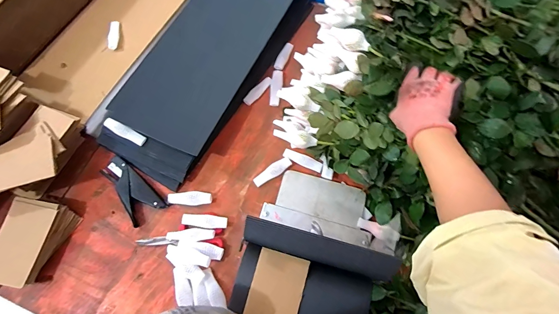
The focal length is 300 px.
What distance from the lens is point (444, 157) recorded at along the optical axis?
1.281 feet

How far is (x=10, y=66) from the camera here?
2.192 ft

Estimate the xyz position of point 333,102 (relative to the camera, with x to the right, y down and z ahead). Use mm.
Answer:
(103, -104, 576)

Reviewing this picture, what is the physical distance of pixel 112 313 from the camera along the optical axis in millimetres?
559

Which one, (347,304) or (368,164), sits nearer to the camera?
(347,304)

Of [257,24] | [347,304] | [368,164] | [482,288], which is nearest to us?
[482,288]

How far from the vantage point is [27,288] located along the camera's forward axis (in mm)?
569

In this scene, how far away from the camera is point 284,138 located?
1.918 feet

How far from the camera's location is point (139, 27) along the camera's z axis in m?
0.752

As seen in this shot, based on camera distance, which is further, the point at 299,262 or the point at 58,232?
the point at 58,232

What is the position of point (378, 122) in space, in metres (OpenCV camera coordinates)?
(0.183, -0.063, 0.555)

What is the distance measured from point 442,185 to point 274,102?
0.434 metres

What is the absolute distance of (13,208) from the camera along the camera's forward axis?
569mm

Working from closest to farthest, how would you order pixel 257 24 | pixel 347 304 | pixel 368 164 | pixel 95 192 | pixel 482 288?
1. pixel 482 288
2. pixel 347 304
3. pixel 368 164
4. pixel 95 192
5. pixel 257 24

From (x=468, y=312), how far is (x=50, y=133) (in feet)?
2.333

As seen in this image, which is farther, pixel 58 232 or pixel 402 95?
pixel 58 232

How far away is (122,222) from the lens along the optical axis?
2.022ft

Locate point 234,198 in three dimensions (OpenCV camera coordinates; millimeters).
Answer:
(-95, 89, 639)

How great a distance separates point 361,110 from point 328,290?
325mm

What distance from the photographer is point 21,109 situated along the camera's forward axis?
0.599 metres

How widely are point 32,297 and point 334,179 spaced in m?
0.628

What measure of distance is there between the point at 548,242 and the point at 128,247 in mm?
646

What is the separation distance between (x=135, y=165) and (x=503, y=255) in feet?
2.074
